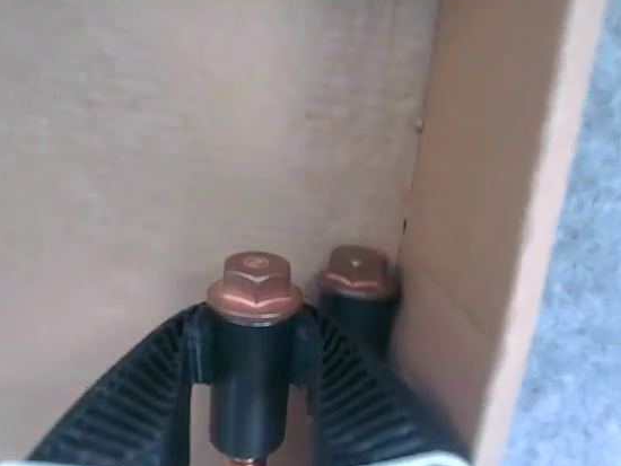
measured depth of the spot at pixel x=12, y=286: 15 centimeters
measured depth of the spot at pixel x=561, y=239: 14 centimeters
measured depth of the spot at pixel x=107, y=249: 14 centimeters
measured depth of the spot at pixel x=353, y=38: 13 centimeters
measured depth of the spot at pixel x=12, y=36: 14 centimeters
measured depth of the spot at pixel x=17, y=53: 14 centimeters
